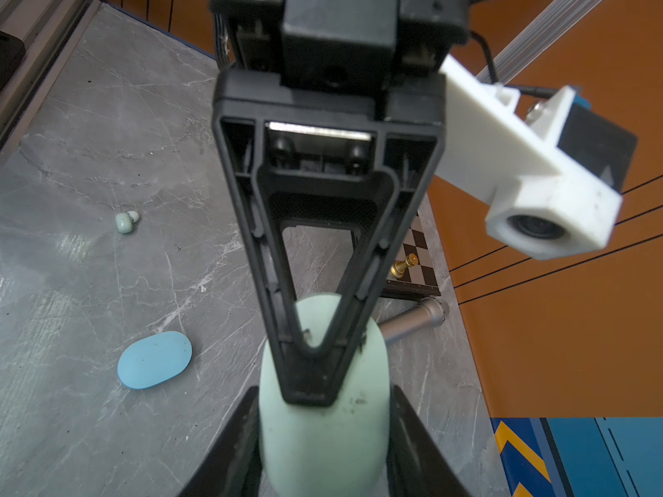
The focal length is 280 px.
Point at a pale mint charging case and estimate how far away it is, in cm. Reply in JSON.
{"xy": [324, 430], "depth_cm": 7.9}
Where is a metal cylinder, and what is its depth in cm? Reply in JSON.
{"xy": [414, 318], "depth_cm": 44.8}
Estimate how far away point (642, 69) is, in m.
0.433
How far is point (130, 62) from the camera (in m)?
0.400
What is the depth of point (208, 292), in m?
0.326
